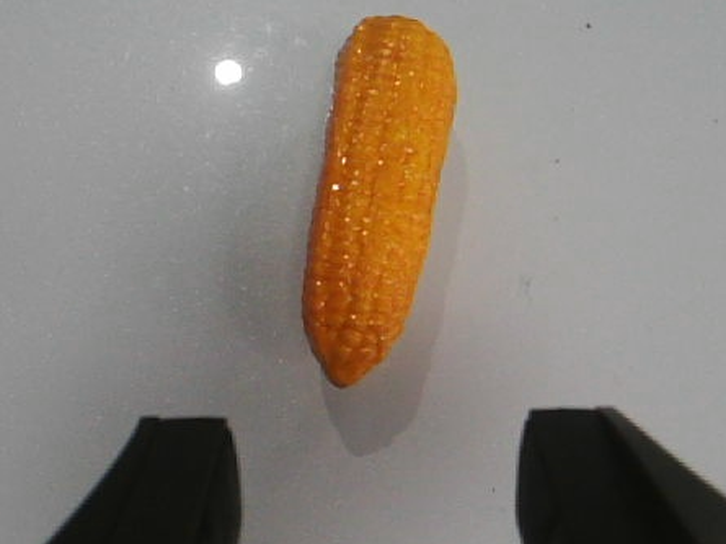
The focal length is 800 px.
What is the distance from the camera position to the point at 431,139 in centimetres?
27.9

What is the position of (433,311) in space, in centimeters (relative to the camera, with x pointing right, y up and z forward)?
(2.6, -1.5, 29.8)

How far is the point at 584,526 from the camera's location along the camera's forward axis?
0.088m

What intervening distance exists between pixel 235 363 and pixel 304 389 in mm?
27

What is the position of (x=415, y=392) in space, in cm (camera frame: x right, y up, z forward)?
(1.9, -4.3, 28.9)

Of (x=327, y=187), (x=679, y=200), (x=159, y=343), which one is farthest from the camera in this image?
(x=679, y=200)

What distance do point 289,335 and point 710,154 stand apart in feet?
0.591

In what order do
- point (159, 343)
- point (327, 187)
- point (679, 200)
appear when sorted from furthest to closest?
point (679, 200) > point (159, 343) > point (327, 187)

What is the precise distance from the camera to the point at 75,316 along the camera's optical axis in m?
0.294

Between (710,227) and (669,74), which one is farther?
(669,74)

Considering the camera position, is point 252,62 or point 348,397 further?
point 252,62

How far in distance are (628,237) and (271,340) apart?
141 millimetres

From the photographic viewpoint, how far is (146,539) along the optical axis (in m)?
0.082

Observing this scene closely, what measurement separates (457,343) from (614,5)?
16.3 centimetres

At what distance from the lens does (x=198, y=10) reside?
33.6 centimetres

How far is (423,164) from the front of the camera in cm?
27.6

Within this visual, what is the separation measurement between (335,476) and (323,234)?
0.276 feet

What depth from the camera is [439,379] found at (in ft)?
0.952

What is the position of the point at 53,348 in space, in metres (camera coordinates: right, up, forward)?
(-0.111, -0.028, 0.291)

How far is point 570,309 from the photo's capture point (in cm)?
29.9

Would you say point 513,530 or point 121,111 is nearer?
point 513,530

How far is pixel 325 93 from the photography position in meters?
0.325

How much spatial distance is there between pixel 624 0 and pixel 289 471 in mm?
237
